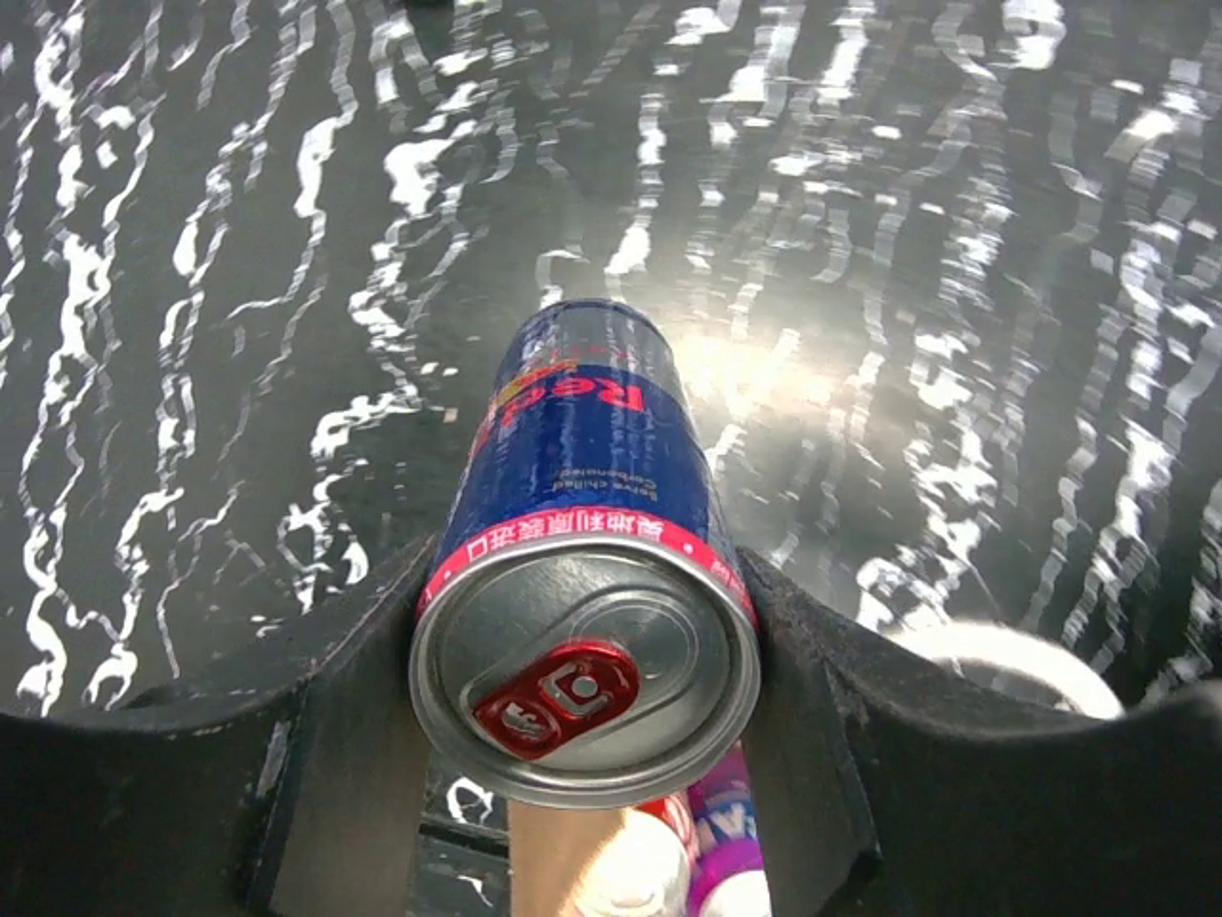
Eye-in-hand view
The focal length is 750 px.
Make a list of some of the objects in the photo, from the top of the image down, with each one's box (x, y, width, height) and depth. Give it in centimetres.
purple bottle: [687, 745, 84, 172], 32.4 cm
white round object: [573, 810, 116, 107], 31.7 cm

